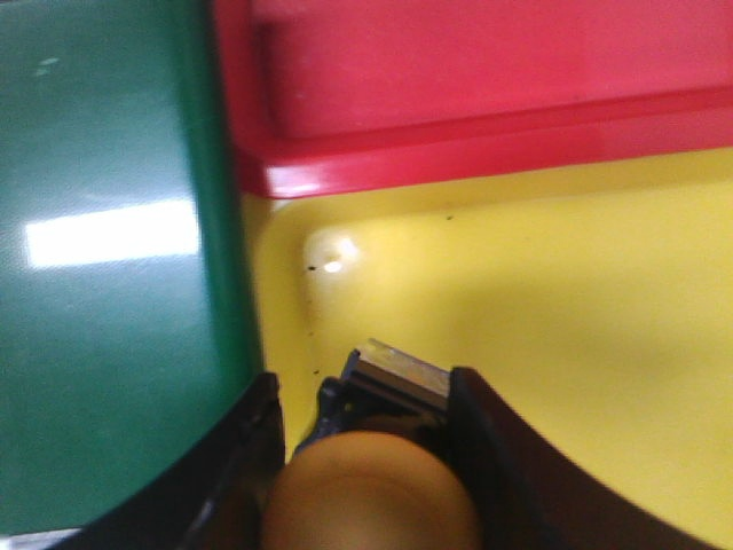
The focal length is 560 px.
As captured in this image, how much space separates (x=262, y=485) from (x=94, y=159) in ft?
0.367

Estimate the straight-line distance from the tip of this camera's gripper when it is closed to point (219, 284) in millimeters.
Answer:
69

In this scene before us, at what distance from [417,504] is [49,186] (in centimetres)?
13.5

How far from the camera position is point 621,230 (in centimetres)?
22.5

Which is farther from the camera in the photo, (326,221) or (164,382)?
(326,221)

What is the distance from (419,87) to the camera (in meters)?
0.218

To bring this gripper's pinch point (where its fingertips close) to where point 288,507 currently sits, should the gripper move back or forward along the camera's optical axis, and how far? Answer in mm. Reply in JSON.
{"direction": "back", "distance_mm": 29}

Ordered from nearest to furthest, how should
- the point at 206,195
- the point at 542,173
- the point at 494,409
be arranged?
the point at 494,409 → the point at 206,195 → the point at 542,173

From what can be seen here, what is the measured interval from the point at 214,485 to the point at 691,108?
19.5cm

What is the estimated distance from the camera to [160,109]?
0.520 feet

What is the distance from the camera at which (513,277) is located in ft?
0.747

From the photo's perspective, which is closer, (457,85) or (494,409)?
(494,409)

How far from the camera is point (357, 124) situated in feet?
0.718

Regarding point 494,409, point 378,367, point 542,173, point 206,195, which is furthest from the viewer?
point 542,173

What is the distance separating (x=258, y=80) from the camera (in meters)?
0.216

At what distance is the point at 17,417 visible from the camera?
16.8 centimetres

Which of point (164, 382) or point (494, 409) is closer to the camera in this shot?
point (494, 409)

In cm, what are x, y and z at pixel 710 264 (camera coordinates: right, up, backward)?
(13.8, -0.1, -22.5)

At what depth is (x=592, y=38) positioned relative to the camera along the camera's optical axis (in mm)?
216

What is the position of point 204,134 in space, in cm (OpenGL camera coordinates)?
(-4.5, 3.6, -16.0)

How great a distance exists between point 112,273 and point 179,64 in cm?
6.2

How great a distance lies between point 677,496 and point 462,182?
15.7 cm

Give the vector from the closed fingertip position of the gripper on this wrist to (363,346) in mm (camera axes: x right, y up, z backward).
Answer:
(-3, -2, -110)

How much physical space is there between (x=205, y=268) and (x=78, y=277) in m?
0.037

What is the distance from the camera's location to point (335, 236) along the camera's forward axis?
8.93 inches

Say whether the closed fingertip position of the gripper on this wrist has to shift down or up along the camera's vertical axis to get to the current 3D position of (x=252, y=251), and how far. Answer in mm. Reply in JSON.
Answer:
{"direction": "up", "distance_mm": 35}

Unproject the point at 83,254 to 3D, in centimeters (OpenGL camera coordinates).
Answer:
(-8.0, 0.2, -16.3)
